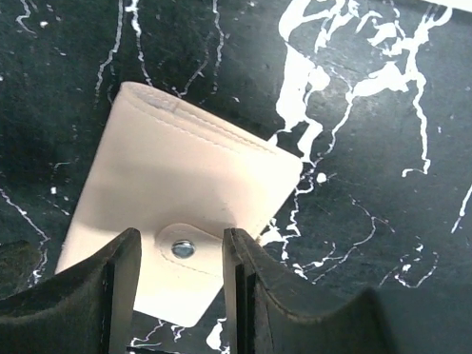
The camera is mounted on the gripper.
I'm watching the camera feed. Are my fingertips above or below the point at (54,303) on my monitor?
above
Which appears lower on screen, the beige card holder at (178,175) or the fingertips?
the fingertips
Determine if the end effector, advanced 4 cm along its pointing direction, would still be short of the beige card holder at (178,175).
no
